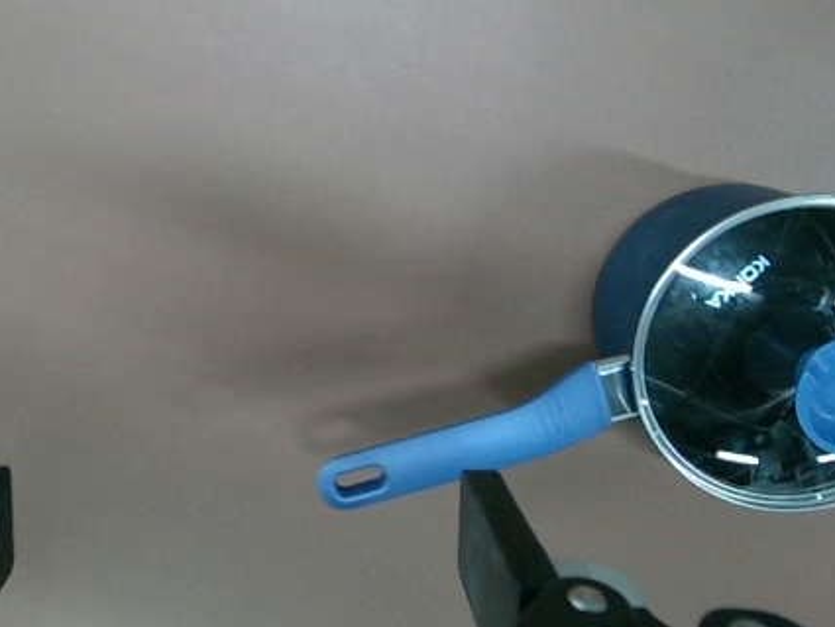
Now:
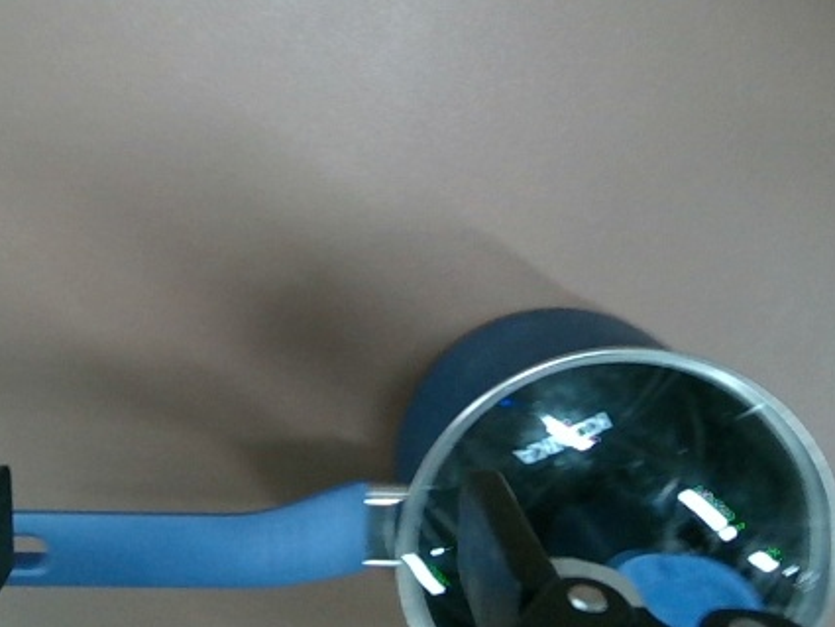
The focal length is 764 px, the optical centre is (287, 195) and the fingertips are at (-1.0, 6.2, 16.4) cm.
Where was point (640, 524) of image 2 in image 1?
[812, 328]
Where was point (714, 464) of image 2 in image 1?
out of view
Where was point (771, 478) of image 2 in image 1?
out of view
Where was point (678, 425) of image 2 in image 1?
[819, 248]
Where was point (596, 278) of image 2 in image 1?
[715, 158]
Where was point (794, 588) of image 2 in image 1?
out of view
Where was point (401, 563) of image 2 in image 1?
[643, 409]
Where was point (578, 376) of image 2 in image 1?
[735, 234]
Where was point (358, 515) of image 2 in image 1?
[597, 386]
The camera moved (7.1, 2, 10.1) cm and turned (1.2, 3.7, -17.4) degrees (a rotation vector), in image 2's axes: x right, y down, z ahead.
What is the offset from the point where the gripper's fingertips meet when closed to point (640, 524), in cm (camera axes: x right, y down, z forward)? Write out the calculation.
In image 1: (812, 328)
Lens distortion: small
With the camera's turn undone = (812, 328) rotated by (-1.2, -3.7, 17.4) degrees = (683, 478)
Disparity in y = 478 - 524 = -46 px
Pixels from centre = 478 - 195 = 283 px
Depth = (focal length × move down - pixels from centre × move ahead) / disparity = (764 × 2 - 283 × 10.1) / (-46) = (1528 - 2858.3) / (-46) = -1330.3 / (-46) = 28.9 cm
Right of the camera ≈ 13.5 cm
Down from the camera ≈ 12.6 cm
From the fingertips = (right, down, depth) - fingertips = (13.5, 12.6, 28.9) - (-1.0, 6.2, 16.4) = (14.5, 6.4, 12.5) cm
Between the fingers? no
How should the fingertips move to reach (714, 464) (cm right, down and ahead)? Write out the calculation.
In image 1: out of view, so can't triangulate
Estimated depth ≈ 29.4 cm
Right of the camera ≈ 16.6 cm
Down from the camera ≈ 10.5 cm
From the fingertips = (right, down, depth) - fingertips = (16.6, 10.5, 29.4) - (-1.0, 6.2, 16.4) = (17.6, 4.3, 13.0) cm
Between the fingers? no
